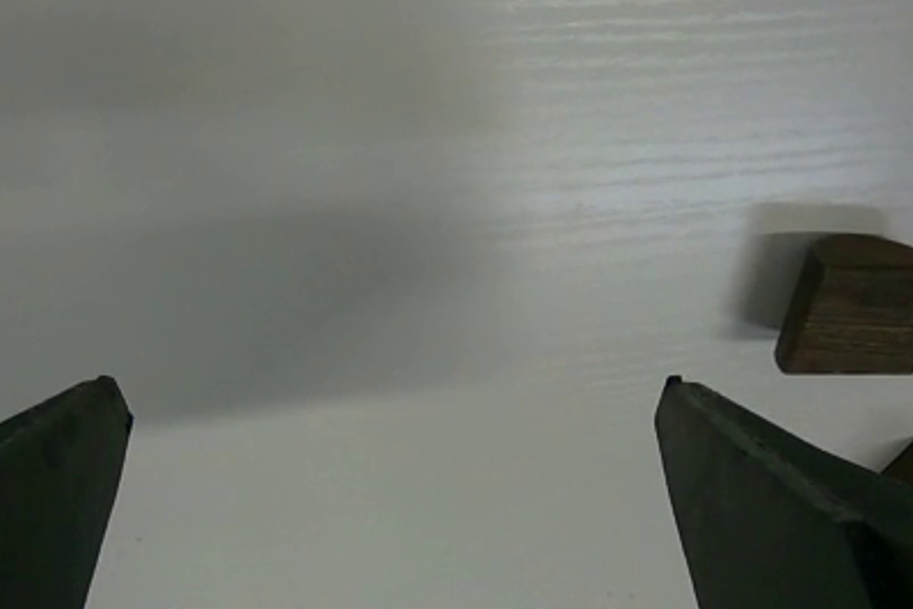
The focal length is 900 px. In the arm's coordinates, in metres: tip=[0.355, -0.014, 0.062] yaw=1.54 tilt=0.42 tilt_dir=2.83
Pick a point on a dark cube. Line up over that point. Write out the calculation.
Dark cube: at (863, 305)
Going straight down, the gripper lands at: (364, 258)
Error right in the picture ~ 0.112 m
Error up in the picture ~ -0.012 m
Picture right, in the arm's axes = (cos(yaw), sin(yaw)) = (cos(1.54), sin(1.54)) = (0.031, 1.000)
Picture up, in the arm's axes = (-sin(yaw), cos(yaw)) = (-1.000, 0.031)
Move = error right * picture right + error up * picture up = 0.112 * (0.031, 1.000) + (-0.012) * (-1.000, 0.031) = (0.015, 0.112) m
Target = tip + move = (0.355, -0.014) + (0.015, 0.112) = (0.370, 0.098) m
Distance to move = sqrt(0.015**2 + 0.112**2) = 0.113 m
Lined up to begin with (within 0.02 m)? 0.113 >= 0.02, so no
